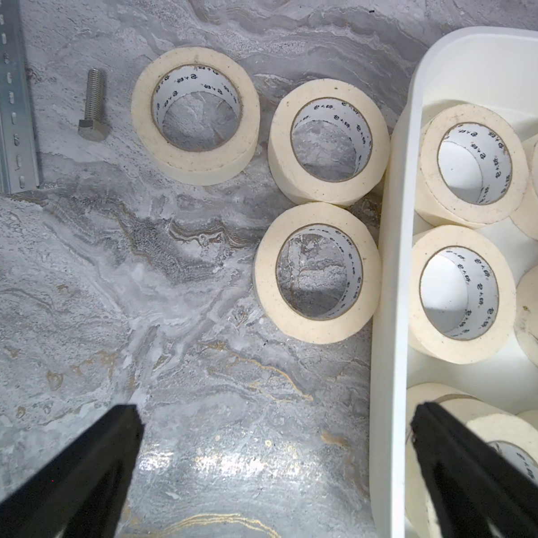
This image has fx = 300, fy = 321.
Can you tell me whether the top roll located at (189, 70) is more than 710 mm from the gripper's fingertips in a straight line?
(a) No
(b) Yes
(a) No

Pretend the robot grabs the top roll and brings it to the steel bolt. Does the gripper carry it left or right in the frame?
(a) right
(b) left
(b) left

